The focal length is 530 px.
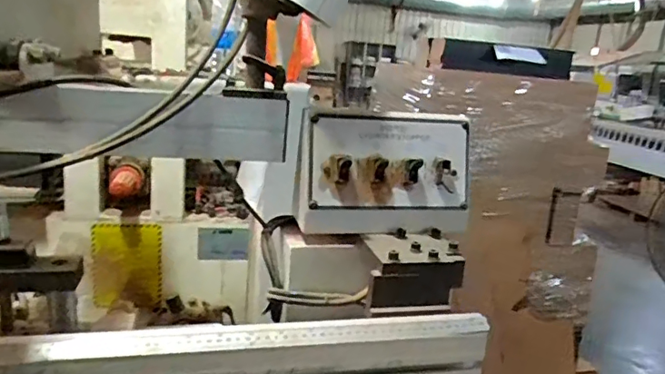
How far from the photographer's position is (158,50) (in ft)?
5.10

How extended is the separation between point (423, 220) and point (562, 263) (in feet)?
6.76

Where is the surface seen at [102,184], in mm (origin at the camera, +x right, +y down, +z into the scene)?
(-698, -7, 1621)

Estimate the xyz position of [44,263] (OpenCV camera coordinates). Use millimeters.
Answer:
(-402, 107, 748)

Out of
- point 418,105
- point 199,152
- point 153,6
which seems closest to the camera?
point 199,152

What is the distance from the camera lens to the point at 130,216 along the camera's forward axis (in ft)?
5.49

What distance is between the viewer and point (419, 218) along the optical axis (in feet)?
2.33

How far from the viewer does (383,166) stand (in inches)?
26.83

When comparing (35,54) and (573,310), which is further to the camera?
(573,310)

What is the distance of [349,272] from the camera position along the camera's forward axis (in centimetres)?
70.6

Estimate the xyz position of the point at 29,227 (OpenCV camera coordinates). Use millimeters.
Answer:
(-911, 122, 1608)

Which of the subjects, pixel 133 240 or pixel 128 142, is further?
pixel 133 240

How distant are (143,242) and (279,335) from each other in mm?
1254

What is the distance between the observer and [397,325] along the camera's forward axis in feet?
1.99

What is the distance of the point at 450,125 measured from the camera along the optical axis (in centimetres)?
71.7

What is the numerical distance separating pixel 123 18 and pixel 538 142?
5.818 ft

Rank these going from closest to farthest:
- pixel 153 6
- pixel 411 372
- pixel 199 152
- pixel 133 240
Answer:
pixel 411 372 < pixel 199 152 < pixel 153 6 < pixel 133 240

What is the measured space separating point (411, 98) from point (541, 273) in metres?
1.02

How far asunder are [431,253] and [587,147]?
2135mm

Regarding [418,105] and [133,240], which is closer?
[133,240]

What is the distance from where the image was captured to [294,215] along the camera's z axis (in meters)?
0.74

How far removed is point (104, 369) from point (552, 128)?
2.29m

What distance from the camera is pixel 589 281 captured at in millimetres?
2566
